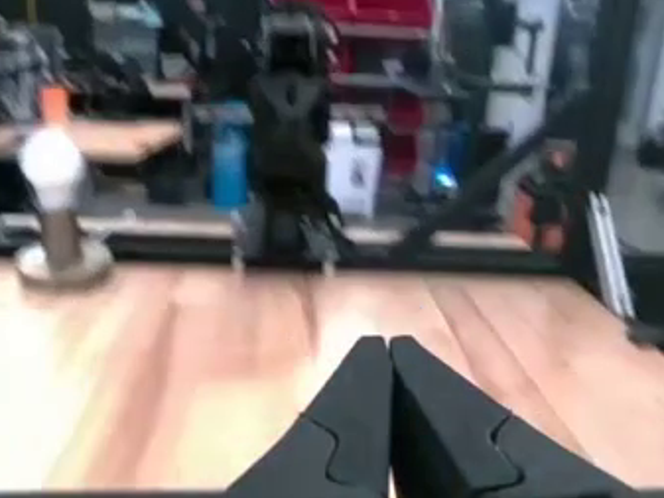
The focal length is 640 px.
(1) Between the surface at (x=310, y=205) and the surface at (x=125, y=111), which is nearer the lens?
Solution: the surface at (x=310, y=205)
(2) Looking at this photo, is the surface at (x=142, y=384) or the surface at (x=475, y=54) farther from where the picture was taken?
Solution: the surface at (x=475, y=54)
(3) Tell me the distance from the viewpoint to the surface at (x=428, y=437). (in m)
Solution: 0.08 m
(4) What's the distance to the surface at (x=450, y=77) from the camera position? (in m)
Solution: 4.01 m
